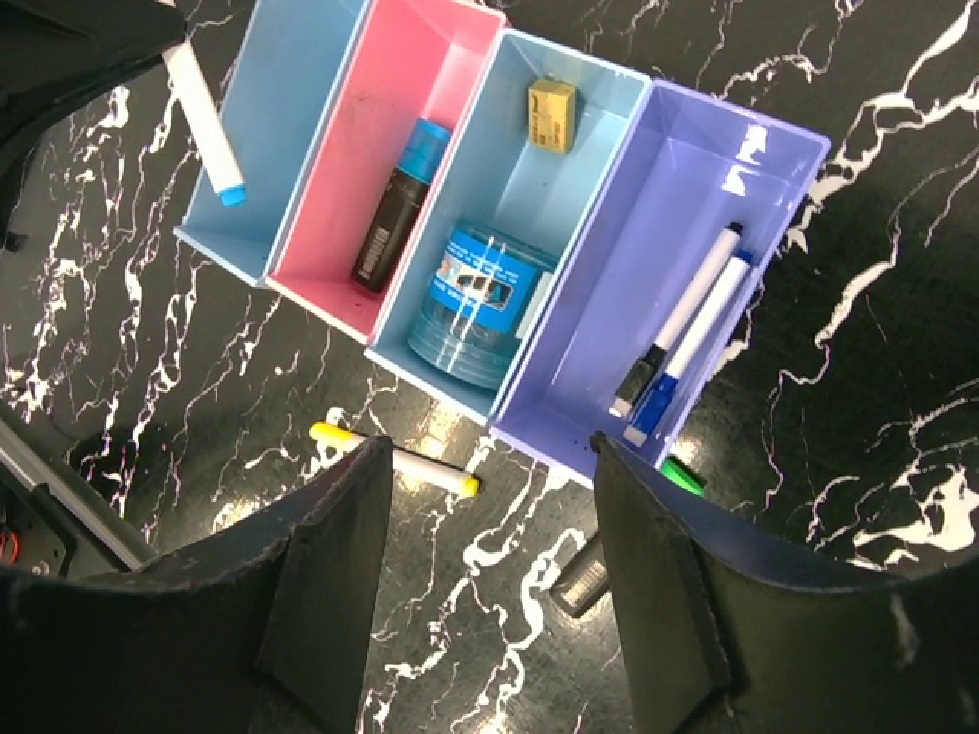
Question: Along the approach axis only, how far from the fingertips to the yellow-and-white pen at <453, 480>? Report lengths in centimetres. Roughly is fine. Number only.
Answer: 10

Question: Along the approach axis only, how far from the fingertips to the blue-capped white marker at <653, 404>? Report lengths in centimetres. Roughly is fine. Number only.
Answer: 11

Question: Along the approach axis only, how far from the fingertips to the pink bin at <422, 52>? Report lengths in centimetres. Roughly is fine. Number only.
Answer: 27

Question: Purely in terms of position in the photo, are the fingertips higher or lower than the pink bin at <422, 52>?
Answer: lower

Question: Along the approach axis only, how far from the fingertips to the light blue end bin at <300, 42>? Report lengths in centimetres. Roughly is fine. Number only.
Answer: 30

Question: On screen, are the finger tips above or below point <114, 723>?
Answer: above

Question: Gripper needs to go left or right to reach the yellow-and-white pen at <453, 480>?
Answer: left

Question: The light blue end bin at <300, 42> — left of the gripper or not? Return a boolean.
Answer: true

